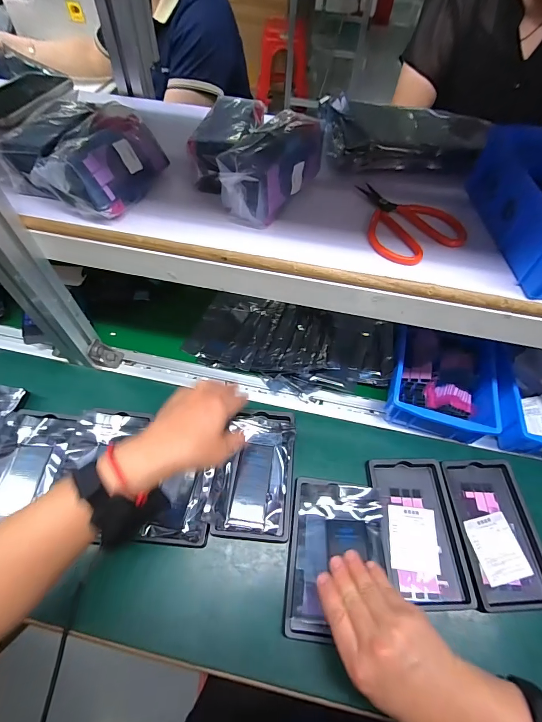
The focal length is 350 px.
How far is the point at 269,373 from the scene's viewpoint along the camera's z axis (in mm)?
513

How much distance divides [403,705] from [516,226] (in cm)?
41.6

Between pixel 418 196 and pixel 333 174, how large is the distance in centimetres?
11.1

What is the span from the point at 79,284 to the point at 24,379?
0.165 metres

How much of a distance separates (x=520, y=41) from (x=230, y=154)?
30.45 inches

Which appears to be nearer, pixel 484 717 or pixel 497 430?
pixel 484 717

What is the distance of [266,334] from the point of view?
54.0 cm

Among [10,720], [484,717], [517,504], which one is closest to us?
[484,717]

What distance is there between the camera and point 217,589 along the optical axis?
37.6 centimetres

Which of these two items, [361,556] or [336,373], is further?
[336,373]

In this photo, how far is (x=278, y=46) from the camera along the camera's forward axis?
87.33 inches

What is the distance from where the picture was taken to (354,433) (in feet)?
1.609

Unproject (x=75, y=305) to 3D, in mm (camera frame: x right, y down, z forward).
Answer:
(-258, -73, 456)

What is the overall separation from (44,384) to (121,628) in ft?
1.089

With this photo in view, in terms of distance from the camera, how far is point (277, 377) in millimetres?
512

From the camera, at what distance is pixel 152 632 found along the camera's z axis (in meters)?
0.354

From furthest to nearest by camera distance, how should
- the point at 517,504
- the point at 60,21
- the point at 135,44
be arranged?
the point at 60,21, the point at 135,44, the point at 517,504

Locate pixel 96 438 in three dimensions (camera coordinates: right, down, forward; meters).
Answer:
(-0.229, 0.101, 0.455)

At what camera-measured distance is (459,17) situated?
0.689 metres

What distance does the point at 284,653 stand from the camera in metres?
0.345

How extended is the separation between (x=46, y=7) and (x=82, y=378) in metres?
1.303

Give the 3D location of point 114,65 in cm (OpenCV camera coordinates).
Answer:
(-22.3, -42.1, 49.3)

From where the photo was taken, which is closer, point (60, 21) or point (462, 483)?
point (462, 483)
